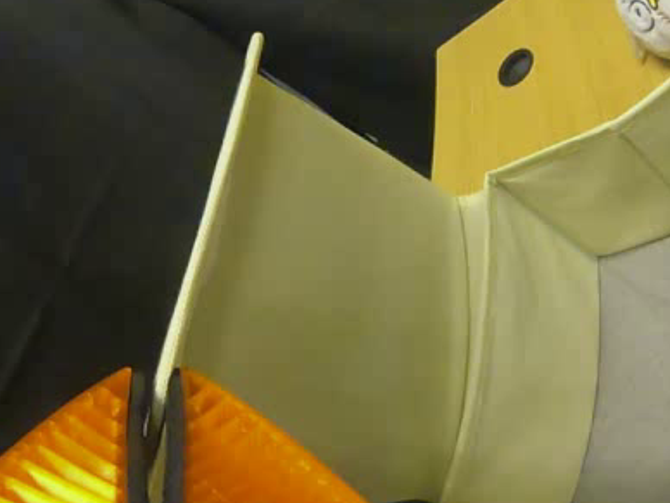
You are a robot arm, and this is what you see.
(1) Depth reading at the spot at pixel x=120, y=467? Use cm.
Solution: approximately 10 cm
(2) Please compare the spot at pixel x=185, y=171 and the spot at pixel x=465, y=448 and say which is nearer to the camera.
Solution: the spot at pixel x=465, y=448
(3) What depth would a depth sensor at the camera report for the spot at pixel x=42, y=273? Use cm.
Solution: approximately 69 cm
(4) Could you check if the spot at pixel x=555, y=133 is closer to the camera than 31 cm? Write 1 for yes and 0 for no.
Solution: 0
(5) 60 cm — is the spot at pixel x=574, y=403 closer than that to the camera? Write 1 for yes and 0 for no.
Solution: 1
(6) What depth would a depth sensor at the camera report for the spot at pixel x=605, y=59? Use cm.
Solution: approximately 54 cm
